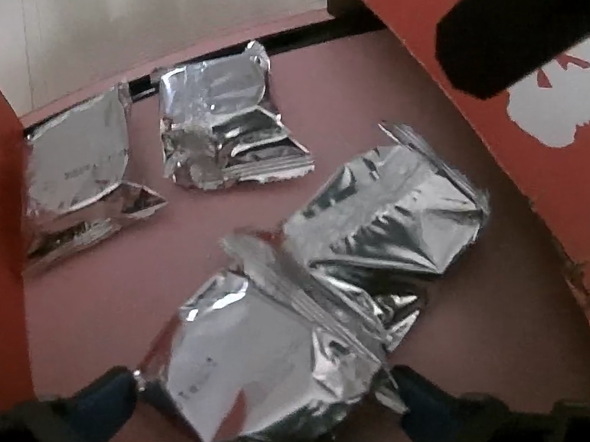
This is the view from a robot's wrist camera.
Between the silver foil packet seen at [396, 216] and the silver foil pouch seen at [225, 134], the distance is 82 mm.
The silver foil pouch seen at [225, 134] has a width of 53 mm.
The silver foil packet seen at [396, 216] appears at a camera distance of 152 mm.
Seen from the camera, the silver foil pouch seen at [225, 134] lies at a depth of 184 mm.
